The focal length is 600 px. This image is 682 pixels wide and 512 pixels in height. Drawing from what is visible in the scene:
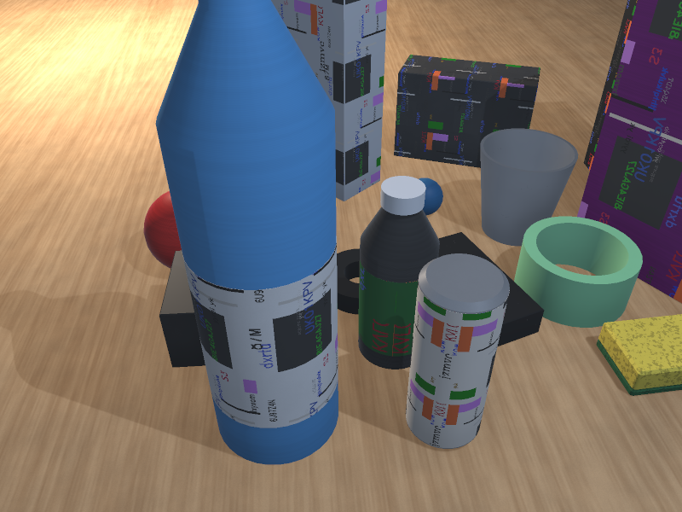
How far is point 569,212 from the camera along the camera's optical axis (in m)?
0.647

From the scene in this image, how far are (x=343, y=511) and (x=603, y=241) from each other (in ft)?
1.100

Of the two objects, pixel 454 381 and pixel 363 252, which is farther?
pixel 363 252

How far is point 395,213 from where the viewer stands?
0.400 meters

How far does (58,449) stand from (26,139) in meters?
0.522

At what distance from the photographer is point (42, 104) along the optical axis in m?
0.883

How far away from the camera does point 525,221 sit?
1.888 ft

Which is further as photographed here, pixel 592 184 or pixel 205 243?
pixel 592 184

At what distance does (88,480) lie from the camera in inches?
15.58

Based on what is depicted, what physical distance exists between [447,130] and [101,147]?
1.446ft

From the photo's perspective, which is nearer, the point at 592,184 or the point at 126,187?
the point at 592,184

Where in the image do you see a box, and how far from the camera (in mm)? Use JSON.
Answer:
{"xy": [459, 107], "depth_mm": 689}

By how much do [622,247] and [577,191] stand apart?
17.4cm

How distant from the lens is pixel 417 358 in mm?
378

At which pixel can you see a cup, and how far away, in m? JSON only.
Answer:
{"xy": [519, 189], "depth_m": 0.550}

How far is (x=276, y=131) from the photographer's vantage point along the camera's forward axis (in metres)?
0.265

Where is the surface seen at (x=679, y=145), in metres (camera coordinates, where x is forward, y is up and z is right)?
(0.481, 0.089, 0.272)

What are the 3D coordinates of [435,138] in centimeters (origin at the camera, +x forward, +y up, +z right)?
(72.1, 14.1, 11.3)

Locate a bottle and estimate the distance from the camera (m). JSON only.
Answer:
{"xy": [393, 272], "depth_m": 0.413}

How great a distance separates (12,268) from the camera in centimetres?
57.5
